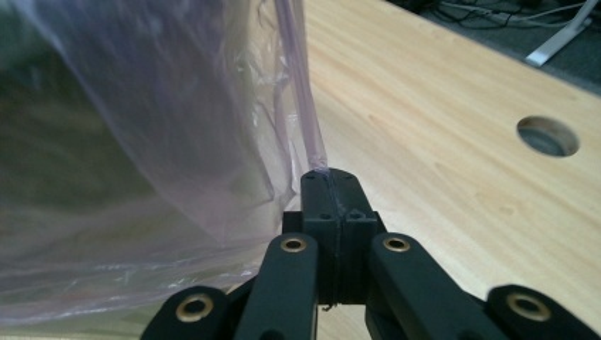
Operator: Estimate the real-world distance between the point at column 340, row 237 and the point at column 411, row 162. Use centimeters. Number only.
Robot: 20.3
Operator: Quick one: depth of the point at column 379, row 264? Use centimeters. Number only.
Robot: 6.5
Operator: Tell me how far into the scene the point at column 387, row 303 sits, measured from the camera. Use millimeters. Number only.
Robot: 66
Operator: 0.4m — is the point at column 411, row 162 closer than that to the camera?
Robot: yep
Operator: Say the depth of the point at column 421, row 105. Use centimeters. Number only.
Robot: 29.9
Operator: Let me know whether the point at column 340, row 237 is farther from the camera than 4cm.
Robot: yep
